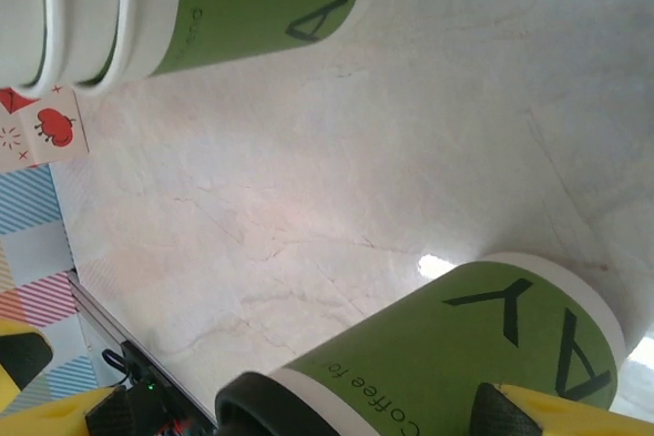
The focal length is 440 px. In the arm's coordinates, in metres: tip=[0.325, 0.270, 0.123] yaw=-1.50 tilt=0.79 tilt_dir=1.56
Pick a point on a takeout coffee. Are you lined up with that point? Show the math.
Takeout coffee: at (443, 365)
Going straight down, the gripper lands at: (301, 408)
Gap right in the image ≈ 0.015 m
Gap up in the image ≈ 0.000 m
Image right, in the arm's axes = (cos(yaw), sin(yaw)) = (cos(-1.50), sin(-1.50)) = (0.071, -0.997)
Image up, in the arm's axes = (-sin(yaw), cos(yaw)) = (0.997, 0.071)
Move = gap right × image right + gap up × image up = 0.015 × (0.071, -0.997) + 0.000 × (0.997, 0.071) = (0.001, -0.015) m
Target = tip + move = (0.325, 0.270) + (0.001, -0.015) = (0.326, 0.255) m
Distance to move = √(0.001² + (-0.015)²) = 0.015 m
Lined up (within 0.02 m)? 0.015 < 0.02, so yes
